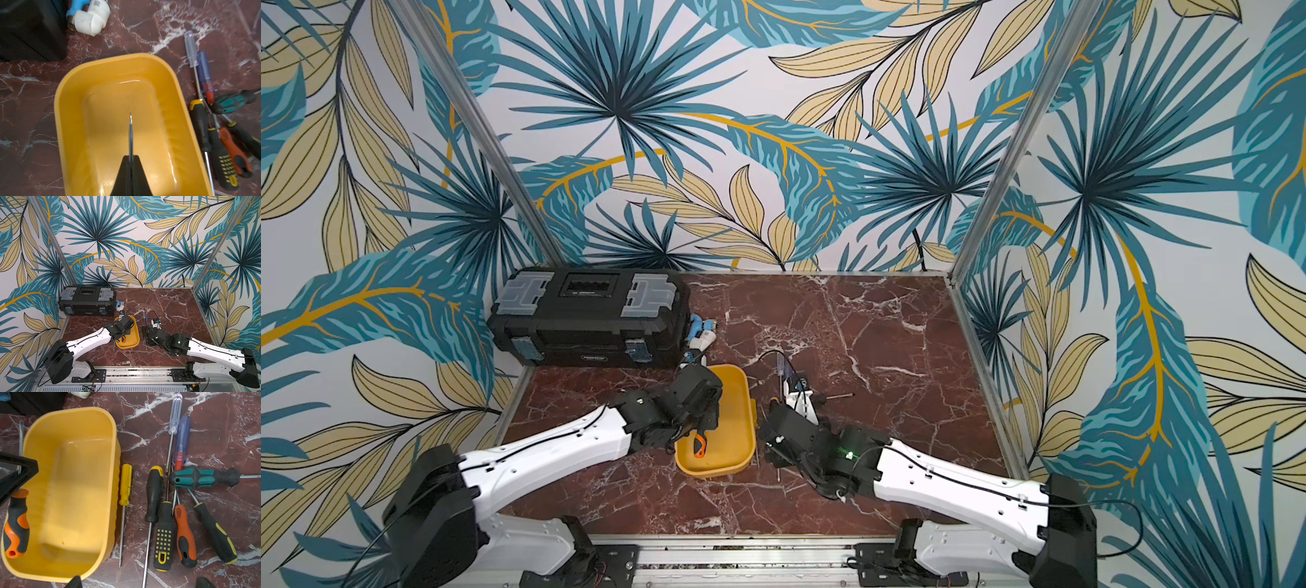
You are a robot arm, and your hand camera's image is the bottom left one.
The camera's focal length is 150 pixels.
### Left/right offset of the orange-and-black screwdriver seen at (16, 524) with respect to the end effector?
Left: 145 millimeters.

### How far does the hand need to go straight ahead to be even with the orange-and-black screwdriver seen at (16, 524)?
87 millimeters.

